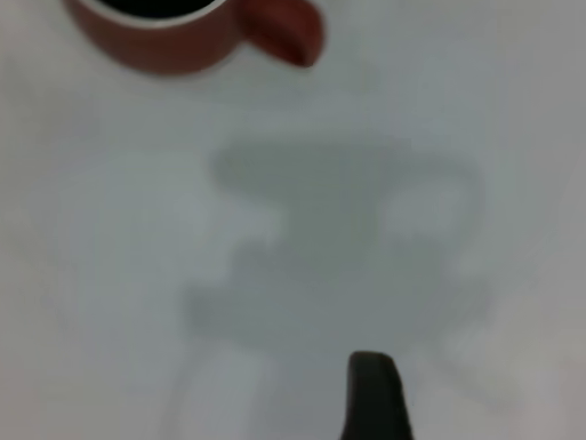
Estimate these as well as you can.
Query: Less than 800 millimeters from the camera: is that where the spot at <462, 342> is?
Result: Yes.
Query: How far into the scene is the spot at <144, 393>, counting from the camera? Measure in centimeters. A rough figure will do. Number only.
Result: 35
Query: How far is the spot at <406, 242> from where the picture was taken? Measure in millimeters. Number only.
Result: 370
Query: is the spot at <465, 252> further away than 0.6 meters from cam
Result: No.
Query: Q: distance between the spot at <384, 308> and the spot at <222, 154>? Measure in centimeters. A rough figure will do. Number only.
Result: 12
